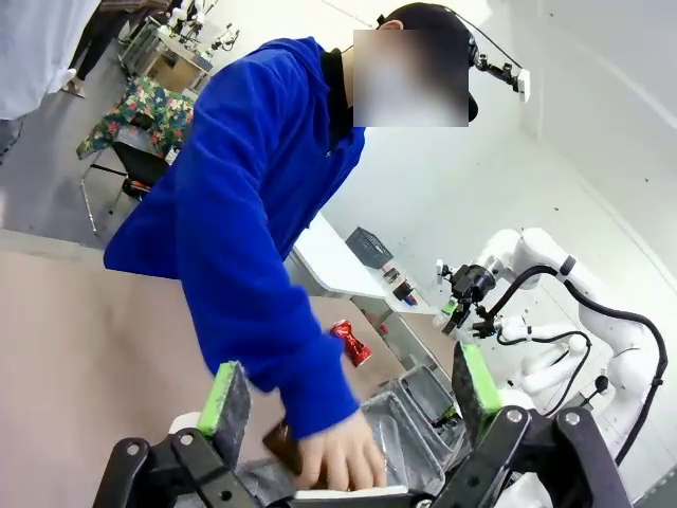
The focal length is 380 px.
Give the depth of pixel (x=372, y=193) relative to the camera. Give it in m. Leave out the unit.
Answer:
3.312
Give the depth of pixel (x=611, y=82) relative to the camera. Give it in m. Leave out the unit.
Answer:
1.611
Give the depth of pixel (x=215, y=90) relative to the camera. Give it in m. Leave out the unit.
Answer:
0.483
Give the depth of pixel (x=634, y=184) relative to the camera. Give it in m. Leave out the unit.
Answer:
2.209
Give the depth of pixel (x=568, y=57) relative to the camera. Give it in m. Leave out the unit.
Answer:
1.791
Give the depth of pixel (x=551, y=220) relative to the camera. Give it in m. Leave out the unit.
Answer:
3.146
